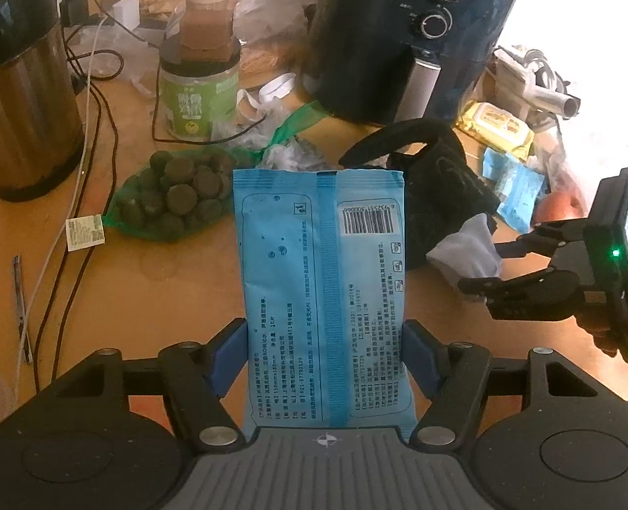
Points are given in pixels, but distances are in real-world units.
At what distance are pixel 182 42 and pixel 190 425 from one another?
389 mm

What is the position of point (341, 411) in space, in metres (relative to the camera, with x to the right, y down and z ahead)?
(0.011, 0.063, 0.139)

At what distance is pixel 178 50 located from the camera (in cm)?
34.3

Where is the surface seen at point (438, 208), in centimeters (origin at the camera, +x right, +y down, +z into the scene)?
(14.0, -5.2, 39.7)

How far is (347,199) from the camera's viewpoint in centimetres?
15.1

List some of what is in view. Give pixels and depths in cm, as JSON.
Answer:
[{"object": "wooden table", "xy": [169, 298], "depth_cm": 33.7}, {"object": "flat light-blue plastic wipes packet", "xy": [323, 289], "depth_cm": 14.3}]

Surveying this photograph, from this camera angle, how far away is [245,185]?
0.15m

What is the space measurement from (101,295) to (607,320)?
47.4 cm

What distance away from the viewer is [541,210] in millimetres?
469

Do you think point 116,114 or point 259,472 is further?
point 116,114

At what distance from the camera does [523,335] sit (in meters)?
0.39

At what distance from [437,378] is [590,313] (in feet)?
0.85

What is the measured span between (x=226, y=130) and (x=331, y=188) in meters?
0.32

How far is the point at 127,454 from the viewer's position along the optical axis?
0.173ft

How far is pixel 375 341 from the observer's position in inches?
5.54

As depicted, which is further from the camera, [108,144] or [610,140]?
[610,140]

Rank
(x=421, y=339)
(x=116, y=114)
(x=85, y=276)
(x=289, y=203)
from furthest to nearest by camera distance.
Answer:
(x=116, y=114) → (x=85, y=276) → (x=289, y=203) → (x=421, y=339)

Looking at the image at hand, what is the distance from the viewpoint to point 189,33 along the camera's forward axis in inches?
12.52
